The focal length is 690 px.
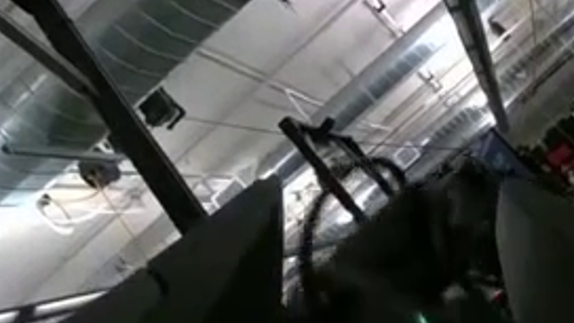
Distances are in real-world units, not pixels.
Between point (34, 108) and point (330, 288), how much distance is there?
2.759 metres

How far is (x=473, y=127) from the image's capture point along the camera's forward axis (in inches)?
209.96

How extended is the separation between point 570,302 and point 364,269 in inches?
8.42

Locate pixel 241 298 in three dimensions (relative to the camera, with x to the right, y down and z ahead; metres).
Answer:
(-0.005, 0.016, 0.082)

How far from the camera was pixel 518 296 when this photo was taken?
0.096 meters

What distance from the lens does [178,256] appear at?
0.081m

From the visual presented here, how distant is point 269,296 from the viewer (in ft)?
0.312

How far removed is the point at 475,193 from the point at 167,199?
0.624m

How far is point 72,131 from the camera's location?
121.00 inches

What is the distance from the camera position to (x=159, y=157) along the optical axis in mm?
923

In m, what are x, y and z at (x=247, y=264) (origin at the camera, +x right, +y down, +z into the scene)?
(-0.004, 0.012, 0.083)

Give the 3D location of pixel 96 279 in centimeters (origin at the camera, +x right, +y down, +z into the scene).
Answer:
(-119.9, 73.4, 452.9)

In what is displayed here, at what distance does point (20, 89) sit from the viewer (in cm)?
280.7

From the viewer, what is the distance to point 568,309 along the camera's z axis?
8.0 centimetres

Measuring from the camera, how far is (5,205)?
3238 millimetres
